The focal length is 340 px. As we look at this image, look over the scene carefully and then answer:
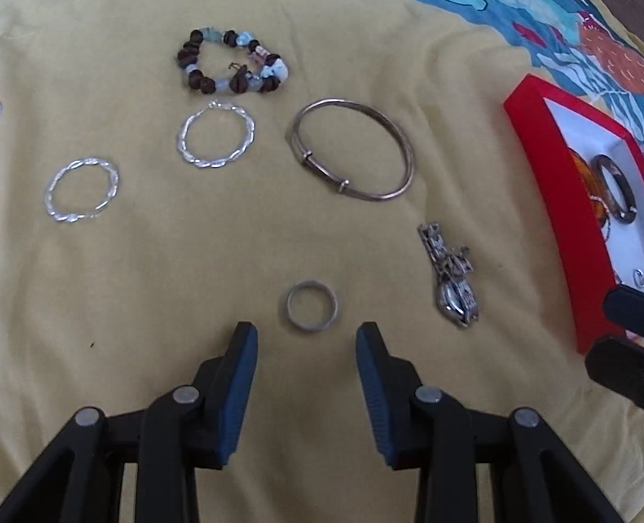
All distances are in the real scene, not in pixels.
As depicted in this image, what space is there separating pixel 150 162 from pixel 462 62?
0.249m

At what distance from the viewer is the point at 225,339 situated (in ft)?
0.399

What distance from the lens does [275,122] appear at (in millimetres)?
164

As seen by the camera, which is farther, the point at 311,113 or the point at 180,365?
the point at 311,113

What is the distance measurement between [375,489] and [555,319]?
0.458 ft

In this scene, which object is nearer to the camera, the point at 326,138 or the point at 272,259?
the point at 272,259

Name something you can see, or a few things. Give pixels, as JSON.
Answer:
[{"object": "small ring", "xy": [311, 306]}]

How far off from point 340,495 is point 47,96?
10.14 inches

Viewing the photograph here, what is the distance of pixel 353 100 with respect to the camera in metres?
0.182

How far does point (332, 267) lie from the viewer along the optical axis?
0.145 metres

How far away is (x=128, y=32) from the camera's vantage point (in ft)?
0.531

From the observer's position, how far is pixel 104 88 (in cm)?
14.6

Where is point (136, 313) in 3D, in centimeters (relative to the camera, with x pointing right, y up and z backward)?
(-7.1, -2.1, -11.5)

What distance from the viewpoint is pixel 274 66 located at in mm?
168

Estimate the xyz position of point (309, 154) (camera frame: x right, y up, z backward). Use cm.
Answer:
(-0.6, 5.2, -16.0)

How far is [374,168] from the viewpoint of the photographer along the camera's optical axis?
0.557 feet

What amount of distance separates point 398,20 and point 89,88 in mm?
244
